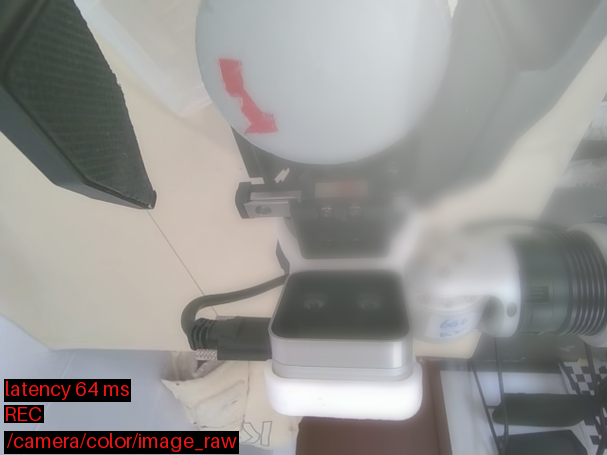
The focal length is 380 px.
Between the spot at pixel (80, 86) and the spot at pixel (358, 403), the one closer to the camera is the spot at pixel (80, 86).
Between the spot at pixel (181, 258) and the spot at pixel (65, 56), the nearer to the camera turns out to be the spot at pixel (65, 56).
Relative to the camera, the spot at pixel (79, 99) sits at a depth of 7.1 cm.
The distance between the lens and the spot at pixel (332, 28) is 6.2 cm.
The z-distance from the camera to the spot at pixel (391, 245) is 15.2 cm.
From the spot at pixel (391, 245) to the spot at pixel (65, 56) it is 12.1 cm.
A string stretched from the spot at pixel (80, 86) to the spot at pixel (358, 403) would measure 10.2 cm.
